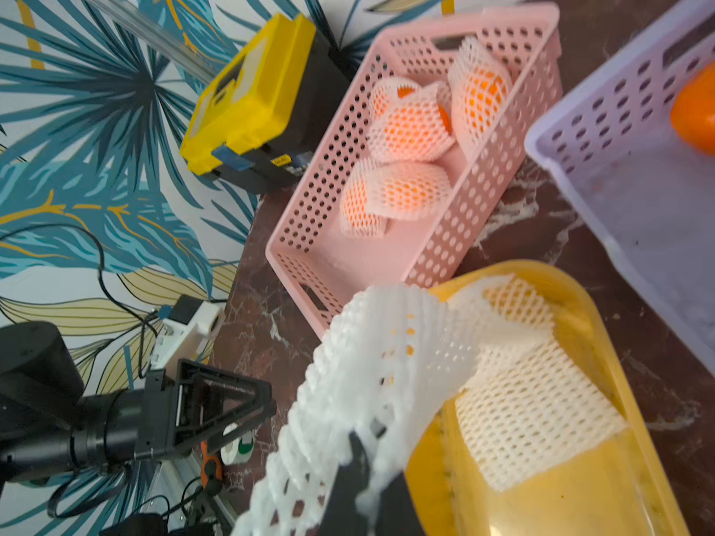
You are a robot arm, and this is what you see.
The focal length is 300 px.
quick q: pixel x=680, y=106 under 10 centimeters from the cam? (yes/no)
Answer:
no
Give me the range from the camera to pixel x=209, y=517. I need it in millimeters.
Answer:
It's 486 millimeters away.
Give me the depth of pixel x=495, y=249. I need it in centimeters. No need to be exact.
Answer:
30 centimeters or so.
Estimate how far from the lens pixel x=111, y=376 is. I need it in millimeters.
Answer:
621 millimeters, roughly.
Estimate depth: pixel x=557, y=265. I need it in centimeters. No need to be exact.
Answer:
Approximately 26 centimeters.
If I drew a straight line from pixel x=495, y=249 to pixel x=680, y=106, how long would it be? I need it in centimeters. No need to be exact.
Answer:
Looks like 16 centimeters.
